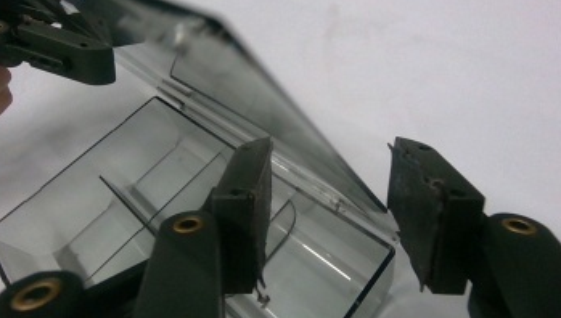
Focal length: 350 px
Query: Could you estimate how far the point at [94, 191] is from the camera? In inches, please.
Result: About 9.1 in from the camera.
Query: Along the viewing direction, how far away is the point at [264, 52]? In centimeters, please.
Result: Maybe 31.2 cm.
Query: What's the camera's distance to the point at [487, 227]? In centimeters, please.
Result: Looks like 6.8 cm.
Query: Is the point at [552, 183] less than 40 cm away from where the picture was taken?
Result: Yes
